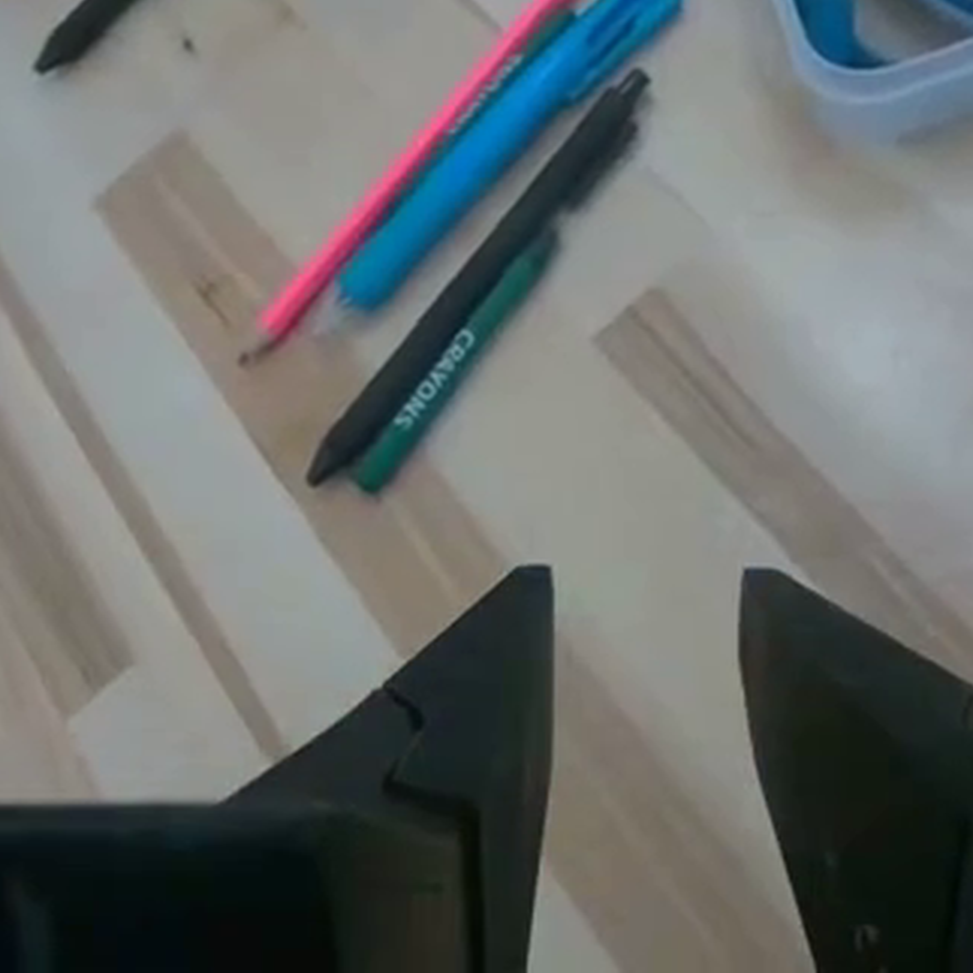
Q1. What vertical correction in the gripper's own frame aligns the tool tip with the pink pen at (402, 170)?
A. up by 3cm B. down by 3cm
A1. A

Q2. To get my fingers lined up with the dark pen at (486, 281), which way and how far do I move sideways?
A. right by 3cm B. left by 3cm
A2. B

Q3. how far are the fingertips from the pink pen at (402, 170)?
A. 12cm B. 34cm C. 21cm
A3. C

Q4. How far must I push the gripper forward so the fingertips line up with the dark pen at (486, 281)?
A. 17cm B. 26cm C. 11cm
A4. A

